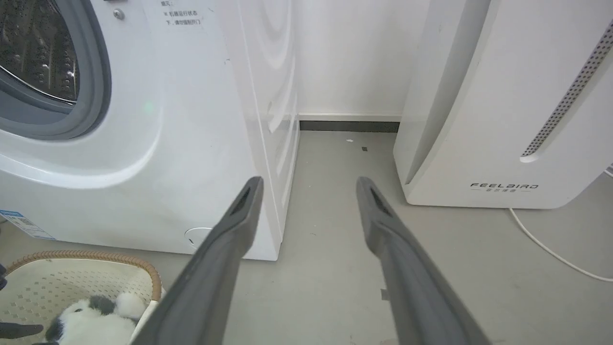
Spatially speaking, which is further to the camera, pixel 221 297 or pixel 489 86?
pixel 489 86

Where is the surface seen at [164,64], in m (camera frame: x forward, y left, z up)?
(0.217, 0.130, 0.098)

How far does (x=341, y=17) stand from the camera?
0.620 metres

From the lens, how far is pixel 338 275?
1.581 feet

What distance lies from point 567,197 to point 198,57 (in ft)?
2.556

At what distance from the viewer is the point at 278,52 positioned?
42.1 centimetres

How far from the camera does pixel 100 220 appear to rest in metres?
0.430

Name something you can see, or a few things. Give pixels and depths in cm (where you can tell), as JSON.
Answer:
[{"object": "white cable", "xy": [550, 249]}, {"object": "washing machine", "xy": [158, 95], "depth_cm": 25.5}, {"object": "white appliance marked FEELBIRD", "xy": [503, 120], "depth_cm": 38.7}, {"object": "basket", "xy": [72, 273], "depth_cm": 39.4}]

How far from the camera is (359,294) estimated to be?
17.87 inches

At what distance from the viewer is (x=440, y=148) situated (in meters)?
0.448

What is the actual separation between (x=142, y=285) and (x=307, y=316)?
294 mm

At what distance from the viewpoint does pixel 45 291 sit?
39.0cm

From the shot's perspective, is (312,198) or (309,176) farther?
(309,176)

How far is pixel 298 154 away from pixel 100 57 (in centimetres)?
57.7

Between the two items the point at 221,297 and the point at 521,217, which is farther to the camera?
the point at 521,217

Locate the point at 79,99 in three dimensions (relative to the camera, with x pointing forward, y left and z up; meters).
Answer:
(0.271, 0.268, 0.083)

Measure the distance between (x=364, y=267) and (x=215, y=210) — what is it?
32.3cm

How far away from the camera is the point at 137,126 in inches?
11.57
